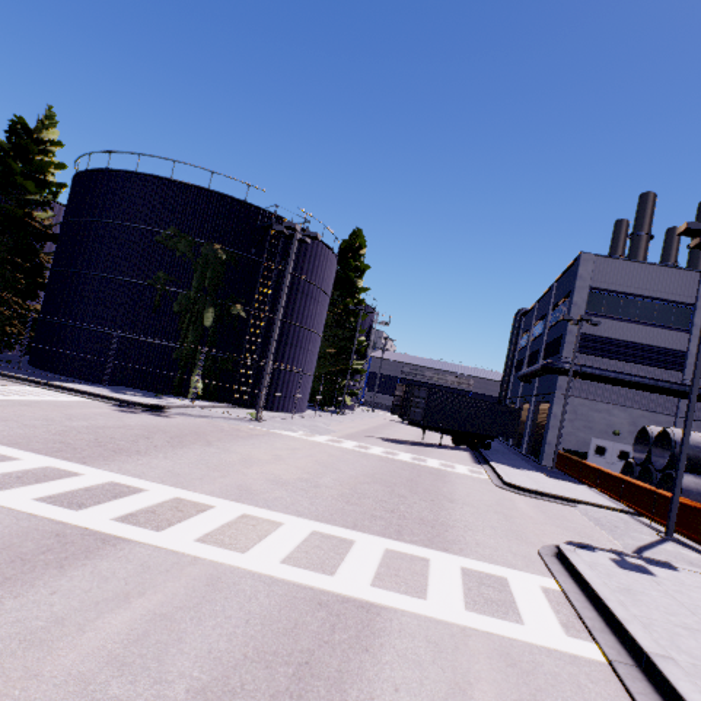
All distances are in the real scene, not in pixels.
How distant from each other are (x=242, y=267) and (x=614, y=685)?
2733 centimetres

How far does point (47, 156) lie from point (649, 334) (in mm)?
42463

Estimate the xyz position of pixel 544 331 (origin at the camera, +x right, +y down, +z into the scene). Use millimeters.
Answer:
(16935, -1598, 39185)

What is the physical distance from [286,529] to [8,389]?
645 inches

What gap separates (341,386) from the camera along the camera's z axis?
46.6 m

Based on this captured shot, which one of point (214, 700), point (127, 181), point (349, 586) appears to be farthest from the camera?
point (127, 181)

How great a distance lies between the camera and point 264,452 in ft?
52.9

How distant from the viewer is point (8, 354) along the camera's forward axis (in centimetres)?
3579

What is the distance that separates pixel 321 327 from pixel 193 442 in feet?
69.4

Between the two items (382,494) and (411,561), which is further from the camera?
(382,494)

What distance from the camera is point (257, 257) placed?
96.9 feet

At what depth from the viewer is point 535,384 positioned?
38.6 metres

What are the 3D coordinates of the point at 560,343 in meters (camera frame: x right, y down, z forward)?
(15.55, -0.50, 33.10)

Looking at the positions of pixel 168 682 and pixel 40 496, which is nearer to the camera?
pixel 168 682

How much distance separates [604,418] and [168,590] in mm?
31374

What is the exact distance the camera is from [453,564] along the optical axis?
26.7ft

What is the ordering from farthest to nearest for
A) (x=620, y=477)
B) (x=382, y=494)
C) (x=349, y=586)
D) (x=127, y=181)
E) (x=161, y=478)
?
(x=127, y=181)
(x=620, y=477)
(x=382, y=494)
(x=161, y=478)
(x=349, y=586)

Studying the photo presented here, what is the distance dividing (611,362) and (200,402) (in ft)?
86.9

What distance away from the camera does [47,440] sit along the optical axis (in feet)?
39.7

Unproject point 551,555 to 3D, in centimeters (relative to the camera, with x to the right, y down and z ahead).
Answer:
(438, 447, 954)

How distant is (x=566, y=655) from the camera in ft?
18.1

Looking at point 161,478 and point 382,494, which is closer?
point 161,478

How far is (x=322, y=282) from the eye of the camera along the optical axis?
34342 millimetres
